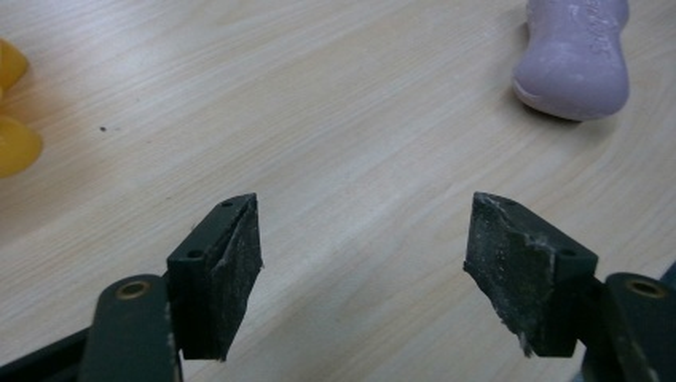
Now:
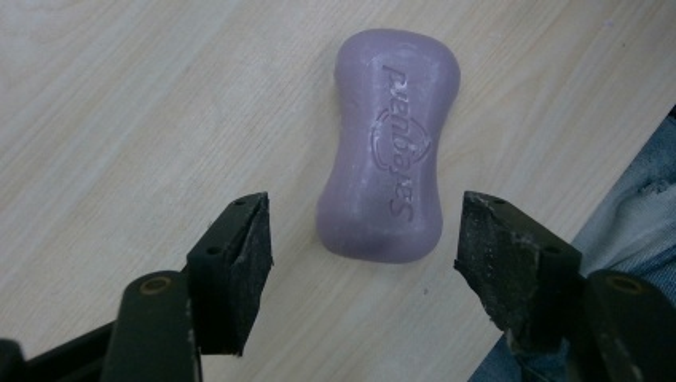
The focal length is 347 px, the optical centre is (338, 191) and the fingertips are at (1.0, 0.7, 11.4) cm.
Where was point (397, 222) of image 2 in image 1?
[598, 58]
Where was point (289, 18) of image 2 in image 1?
out of view
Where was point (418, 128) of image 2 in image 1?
[607, 13]
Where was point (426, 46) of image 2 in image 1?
out of view
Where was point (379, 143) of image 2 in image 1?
[577, 15]
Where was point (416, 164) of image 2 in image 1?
[609, 31]
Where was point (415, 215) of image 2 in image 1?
[612, 56]
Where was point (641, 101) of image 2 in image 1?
out of view
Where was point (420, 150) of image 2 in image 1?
[610, 25]
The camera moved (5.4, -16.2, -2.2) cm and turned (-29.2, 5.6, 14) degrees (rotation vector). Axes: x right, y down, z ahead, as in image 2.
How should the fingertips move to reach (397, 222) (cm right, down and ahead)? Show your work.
Same point in image 1: (598, 58)
Lens distortion: small
Without the rotation = (598, 58) rotated by (29.2, -5.6, -14) degrees = (580, -295)
Shift in y = -295 − 222 = -517 px
Pixels from centre = -295 − 191 = -486 px
Depth = (focal length × move down − pixels from centre × move ahead) / shift = (347 × (-16.2) − (-486) × (-2.2)) / (-517) = (-5621.4 − 1069.2) / (-517) = -6690.6 / (-517) = 12.9 cm
Right of the camera = (x − centre x) × depth / focal length = (397 − 338) × 12.9 / 347 = 2.2 cm
Down from the camera = (y − centre y) × depth / focal length = (222 − 191) × 12.9 / 347 = 1.2 cm
From the fingertips = (right, down, depth) − fingertips = (2.2, 1.2, 12.9) − (1.0, 0.7, 11.4) = (1.2, 0.5, 1.5) cm
Is that point where the fingertips would close? maybe
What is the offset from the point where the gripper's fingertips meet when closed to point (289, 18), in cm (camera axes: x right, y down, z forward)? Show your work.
Same point in image 1: out of view, so can't triangulate
Depth ≈ 15.7 cm
Right of the camera = (x − centre x) × depth / focal length = (289 − 338) × 15.7 / 347 = -2.2 cm
Down from the camera = (y − centre y) × depth / focal length = (18 − 191) × 15.7 / 347 = -7.8 cm
From the fingertips = (right, down, depth) − fingertips = (-2.2, -7.8, 15.7) − (1.0, 0.7, 11.4) = (-3.2, -8.5, 4.3) cm
Is that point where the fingertips would close? no
